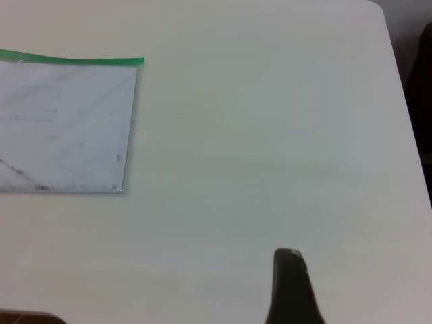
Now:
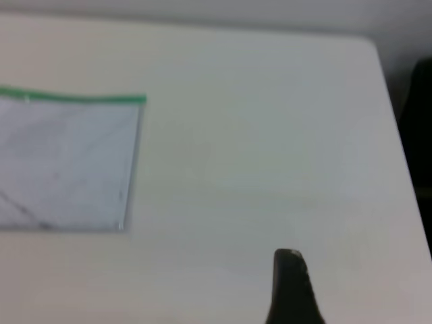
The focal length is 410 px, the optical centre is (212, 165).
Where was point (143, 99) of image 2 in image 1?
[141, 62]
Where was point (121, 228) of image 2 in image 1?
[119, 191]
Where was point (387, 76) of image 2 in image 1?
[393, 42]
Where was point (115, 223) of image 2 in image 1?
[113, 186]
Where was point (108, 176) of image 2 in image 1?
[105, 139]
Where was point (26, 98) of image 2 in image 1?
[21, 59]
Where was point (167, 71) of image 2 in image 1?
[166, 33]
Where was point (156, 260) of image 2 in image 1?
[153, 224]
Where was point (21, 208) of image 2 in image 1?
[16, 171]
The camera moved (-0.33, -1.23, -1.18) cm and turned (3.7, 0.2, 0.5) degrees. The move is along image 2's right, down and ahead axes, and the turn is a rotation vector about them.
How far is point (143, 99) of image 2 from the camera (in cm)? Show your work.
Same point in image 1: (141, 62)
Lens distortion: small
Without the rotation = (141, 62) rotated by (-3.7, -0.2, -0.5) degrees = (140, 90)
Shift in y = 90 - 99 = -9 px, too small to triangulate
Depth by eye ≈ 66.8 cm
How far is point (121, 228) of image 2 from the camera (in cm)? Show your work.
Same point in image 1: (119, 191)
Lens distortion: small
Without the rotation = (119, 191) rotated by (-3.7, -0.2, -0.5) degrees = (117, 219)
Shift in y = 219 - 228 = -9 px, too small to triangulate
Depth by eye ≈ 53.2 cm
